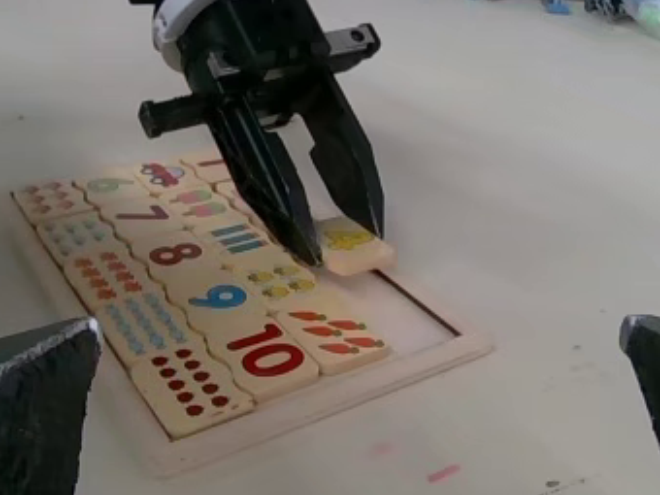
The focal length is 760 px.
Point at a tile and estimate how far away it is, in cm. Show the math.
Location: (187, 387)
Edges: (152, 407), (225, 371)
Span in pixels = sqrt((225 - 152)^2 + (407 - 371)^2) = 81 px
Physical span ≈ 2.7 cm
Depth = focal length * physical span / span in pixels = 760 * 2.7 / 81 = 25.3 cm
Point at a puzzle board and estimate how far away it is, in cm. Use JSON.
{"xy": [239, 346], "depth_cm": 25.7}
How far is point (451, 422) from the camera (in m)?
0.236
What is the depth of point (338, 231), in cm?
30.1
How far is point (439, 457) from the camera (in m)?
0.224
